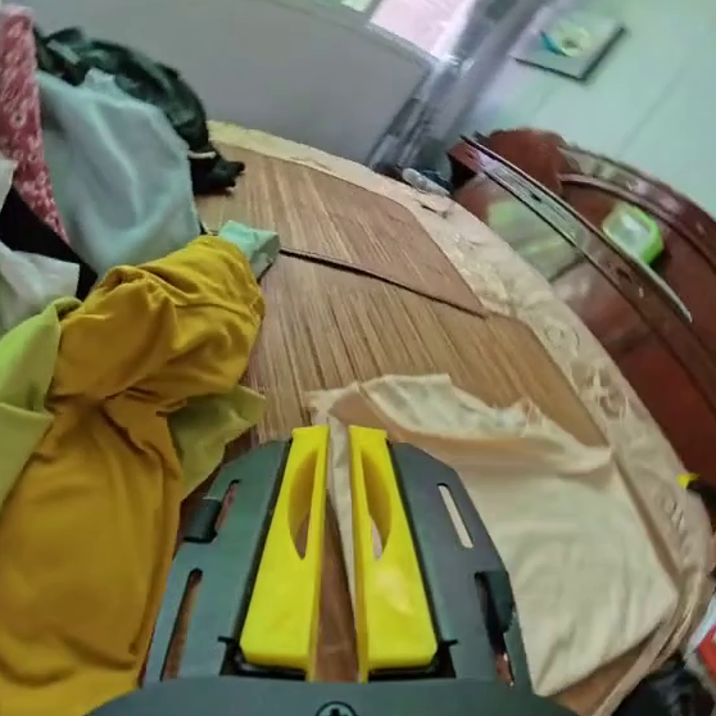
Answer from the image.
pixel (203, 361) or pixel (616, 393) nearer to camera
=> Of the two, pixel (203, 361) and pixel (616, 393), the one nearest the camera is pixel (203, 361).
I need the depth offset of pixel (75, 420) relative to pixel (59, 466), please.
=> Subtracting the depth of pixel (59, 466) from that of pixel (75, 420) gives 3.4 centimeters.
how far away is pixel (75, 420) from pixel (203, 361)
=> The distance of pixel (203, 361) from pixel (75, 420) is about 11.9 centimeters.
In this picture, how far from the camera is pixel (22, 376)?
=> The estimated depth of pixel (22, 376) from the camera is 16.1 centimeters.
